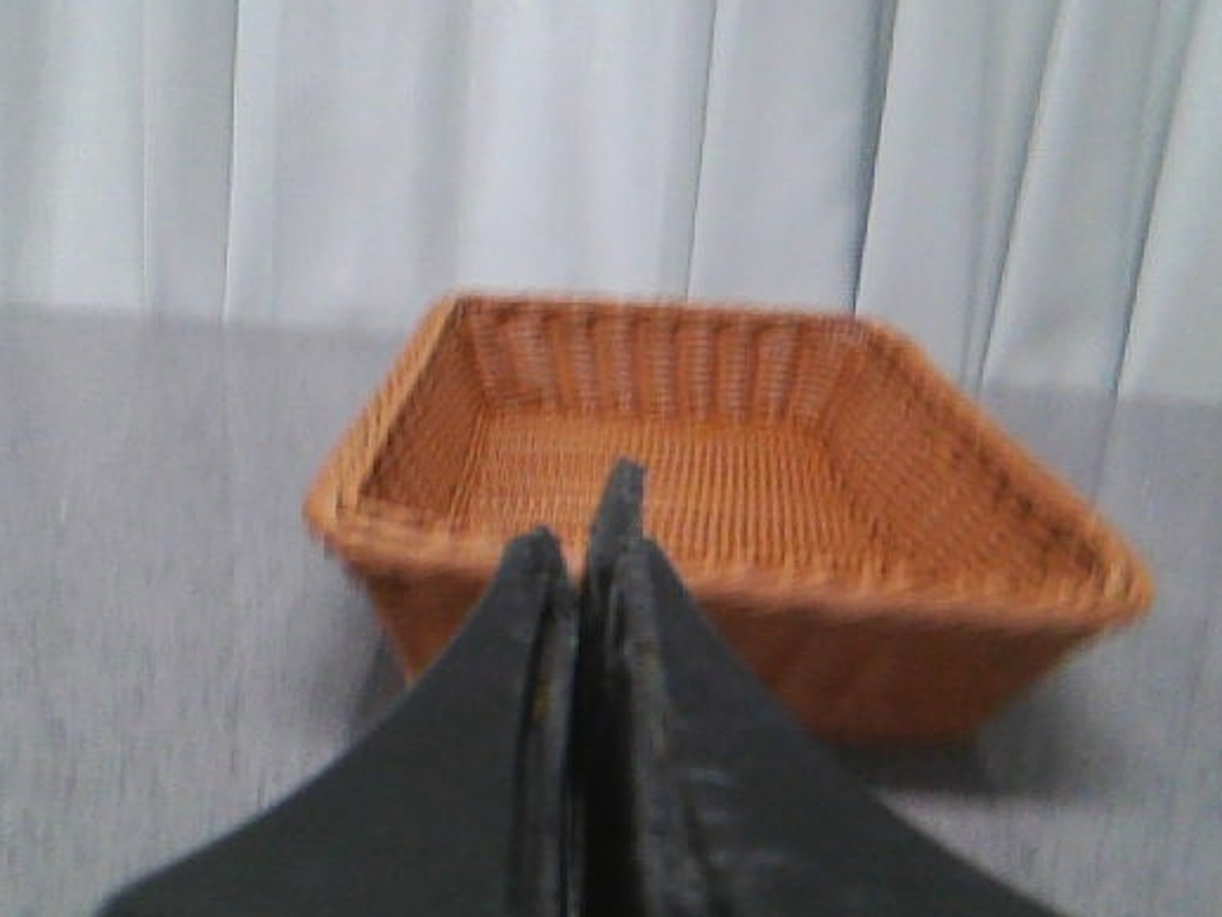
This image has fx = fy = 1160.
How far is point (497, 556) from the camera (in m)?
0.301
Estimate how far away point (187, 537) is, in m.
0.458
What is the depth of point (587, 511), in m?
0.494
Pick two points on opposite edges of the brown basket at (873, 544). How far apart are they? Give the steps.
True size: about 24.2 cm
Opposite edges: (339, 449), (1145, 575)
Apparent size = sqrt((1145 - 339)^2 + (575 - 449)^2) = 816 px
